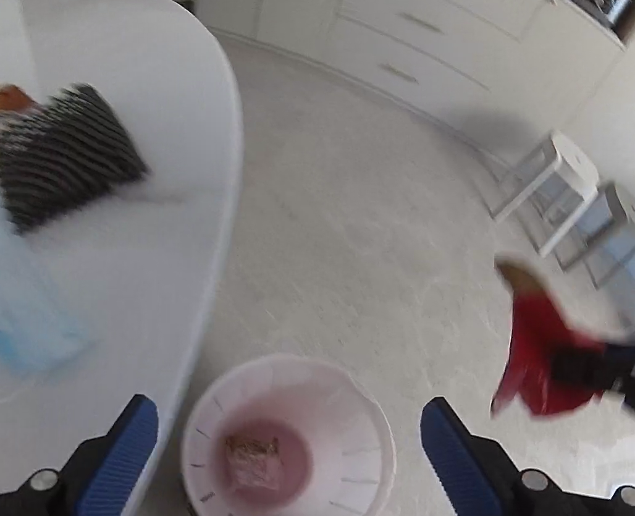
Who's farther from the camera here, the bin at pixel (351,498) or pixel (544,358)? the bin at pixel (351,498)
I wonder if the wrapper at pixel (256,456) is further away from the camera than pixel (36,145). True or false? true
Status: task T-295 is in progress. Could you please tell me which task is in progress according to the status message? T-295
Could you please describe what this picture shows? A robot's view of a room with a pale floor, a white curved table, a bin, white cabinets and stools, with gripper parts at the edges.
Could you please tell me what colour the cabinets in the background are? White
Any idea how far the bin at pixel (351,498) is from the wrapper at pixel (256,456) (m)? 0.187m
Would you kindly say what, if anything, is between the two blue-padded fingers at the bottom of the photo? The blue-padded fingers are open and don't appear to be holding anything.
